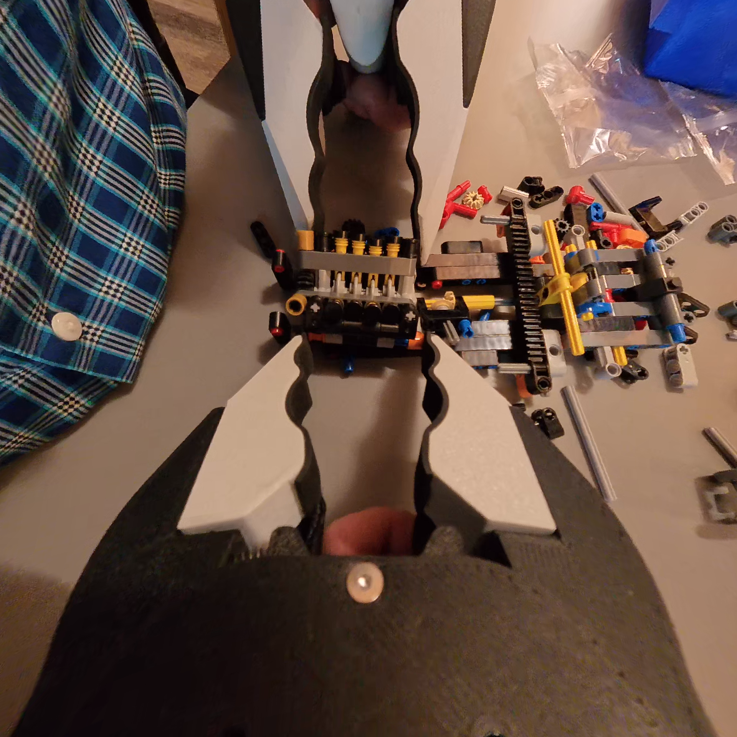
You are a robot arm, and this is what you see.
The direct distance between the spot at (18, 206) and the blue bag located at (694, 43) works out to 15.8 in.
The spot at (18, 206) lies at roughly 4.0 in from the camera.
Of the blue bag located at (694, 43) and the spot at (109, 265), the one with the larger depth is the blue bag located at (694, 43).
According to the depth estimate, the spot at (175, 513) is 2.5 in from the camera.
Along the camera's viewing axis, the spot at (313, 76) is 4.9 in out.
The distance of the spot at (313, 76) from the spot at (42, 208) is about 4.4 in.
